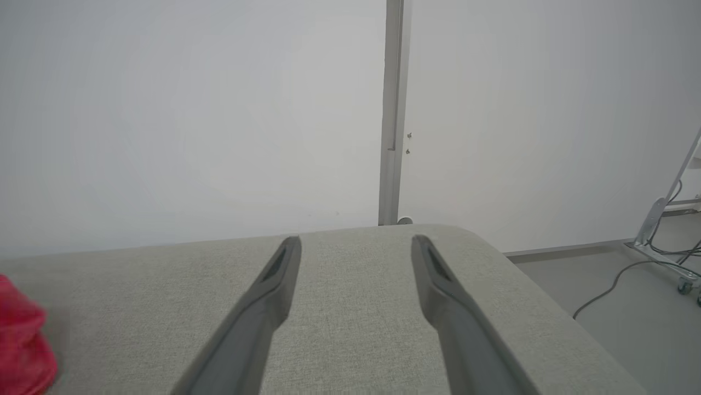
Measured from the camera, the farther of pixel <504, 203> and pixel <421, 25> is pixel <504, 203>.
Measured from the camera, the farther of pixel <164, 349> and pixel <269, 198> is pixel <269, 198>.
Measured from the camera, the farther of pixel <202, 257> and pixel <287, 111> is pixel <287, 111>.
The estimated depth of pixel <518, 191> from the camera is 82.2 cm.
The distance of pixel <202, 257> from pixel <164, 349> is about 15.6 cm.
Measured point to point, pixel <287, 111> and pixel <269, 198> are 19.3 cm apart.
